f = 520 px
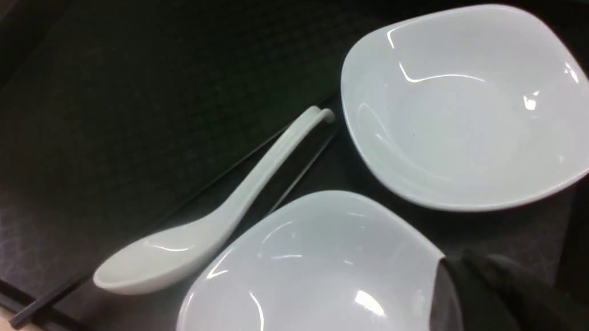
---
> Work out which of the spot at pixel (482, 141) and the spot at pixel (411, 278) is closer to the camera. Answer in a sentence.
I'd say the spot at pixel (411, 278).
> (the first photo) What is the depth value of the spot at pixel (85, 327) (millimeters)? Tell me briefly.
Roughly 274 mm from the viewpoint.
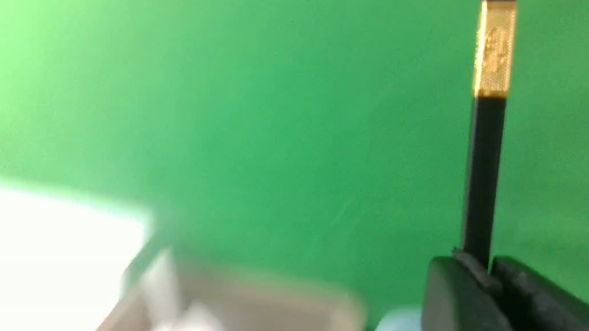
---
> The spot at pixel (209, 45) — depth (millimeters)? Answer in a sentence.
The camera is 428 mm from the spot at pixel (209, 45).
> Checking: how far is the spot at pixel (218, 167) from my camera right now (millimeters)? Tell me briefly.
470 mm or so.
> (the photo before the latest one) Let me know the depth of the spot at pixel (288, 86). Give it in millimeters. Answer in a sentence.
I'd estimate 333 mm.
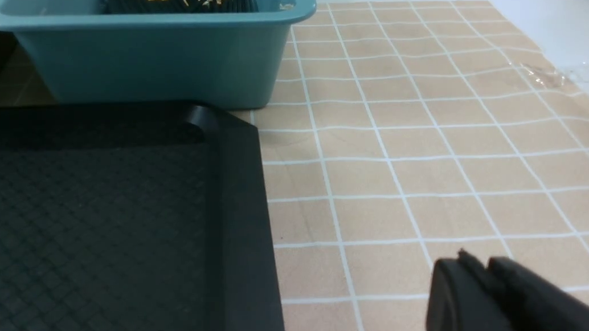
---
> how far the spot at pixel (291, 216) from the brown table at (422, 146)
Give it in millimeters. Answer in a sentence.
It comes to 120 mm.
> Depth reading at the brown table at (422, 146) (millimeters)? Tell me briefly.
Looks like 378 mm.
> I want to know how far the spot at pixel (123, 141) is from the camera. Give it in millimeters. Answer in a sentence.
It's about 377 mm away.
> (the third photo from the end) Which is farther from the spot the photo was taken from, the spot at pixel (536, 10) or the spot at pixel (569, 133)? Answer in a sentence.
That would be the spot at pixel (536, 10).
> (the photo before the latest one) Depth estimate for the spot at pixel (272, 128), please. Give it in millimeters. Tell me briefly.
Roughly 436 mm from the viewpoint.
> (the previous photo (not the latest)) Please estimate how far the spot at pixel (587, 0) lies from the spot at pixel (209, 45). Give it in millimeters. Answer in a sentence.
That's roughly 271 mm.
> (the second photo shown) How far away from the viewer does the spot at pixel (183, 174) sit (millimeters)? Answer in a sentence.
The camera is 486 mm from the spot at pixel (183, 174).
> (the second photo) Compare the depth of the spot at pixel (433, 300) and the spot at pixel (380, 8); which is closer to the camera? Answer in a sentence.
The spot at pixel (433, 300) sits closer.
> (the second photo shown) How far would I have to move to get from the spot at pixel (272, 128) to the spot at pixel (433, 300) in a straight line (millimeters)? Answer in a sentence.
My estimate is 342 mm.
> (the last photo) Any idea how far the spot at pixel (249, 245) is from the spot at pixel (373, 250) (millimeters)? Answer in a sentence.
The distance is about 79 mm.
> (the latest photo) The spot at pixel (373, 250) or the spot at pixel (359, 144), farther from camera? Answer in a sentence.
The spot at pixel (359, 144), it's more distant.
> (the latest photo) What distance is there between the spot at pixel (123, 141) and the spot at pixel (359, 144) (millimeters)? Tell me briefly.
approx 172 mm
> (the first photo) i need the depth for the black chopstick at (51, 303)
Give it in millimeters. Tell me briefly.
Around 281 mm.
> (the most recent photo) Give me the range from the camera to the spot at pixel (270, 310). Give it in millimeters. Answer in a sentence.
I'd estimate 232 mm.
